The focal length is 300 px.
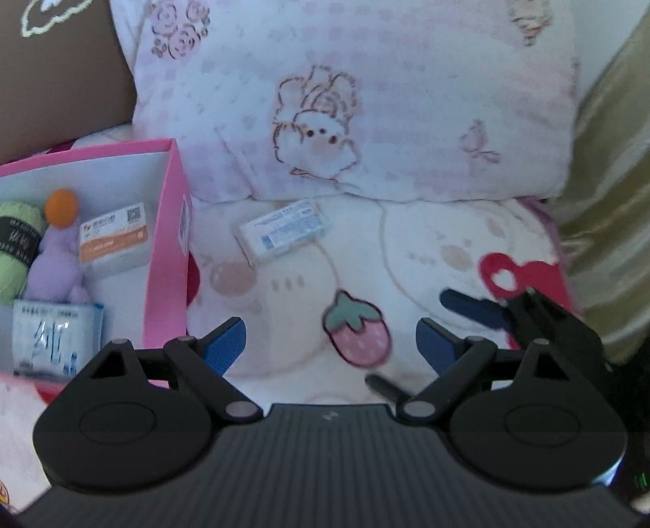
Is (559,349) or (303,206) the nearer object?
(559,349)

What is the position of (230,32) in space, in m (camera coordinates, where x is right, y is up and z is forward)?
(-0.093, 0.210, 0.224)

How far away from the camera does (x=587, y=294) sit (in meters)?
0.538

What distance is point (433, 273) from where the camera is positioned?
0.341 meters

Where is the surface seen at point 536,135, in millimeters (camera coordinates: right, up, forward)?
(298, 168, 339)

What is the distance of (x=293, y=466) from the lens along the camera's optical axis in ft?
0.147

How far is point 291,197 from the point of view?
0.342 m

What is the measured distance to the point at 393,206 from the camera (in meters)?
0.370

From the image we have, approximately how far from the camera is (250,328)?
0.274 metres

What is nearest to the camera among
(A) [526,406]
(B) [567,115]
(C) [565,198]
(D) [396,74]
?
(A) [526,406]

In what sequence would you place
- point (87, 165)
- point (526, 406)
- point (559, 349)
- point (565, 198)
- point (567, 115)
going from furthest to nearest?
point (565, 198), point (567, 115), point (87, 165), point (559, 349), point (526, 406)

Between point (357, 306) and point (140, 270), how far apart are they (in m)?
0.226

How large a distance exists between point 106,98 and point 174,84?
135mm

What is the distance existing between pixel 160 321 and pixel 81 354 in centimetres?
12.3

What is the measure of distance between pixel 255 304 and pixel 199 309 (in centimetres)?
5.6

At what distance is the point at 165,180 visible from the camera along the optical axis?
0.196 metres

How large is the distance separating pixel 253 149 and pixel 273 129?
2.8 cm

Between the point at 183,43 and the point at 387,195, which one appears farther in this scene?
the point at 387,195

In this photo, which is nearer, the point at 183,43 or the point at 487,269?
the point at 183,43

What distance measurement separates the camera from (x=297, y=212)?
317mm

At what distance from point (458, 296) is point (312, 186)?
20.2 centimetres

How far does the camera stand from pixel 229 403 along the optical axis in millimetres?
63

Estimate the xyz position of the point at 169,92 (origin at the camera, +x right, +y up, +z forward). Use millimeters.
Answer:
(-161, 162, 247)
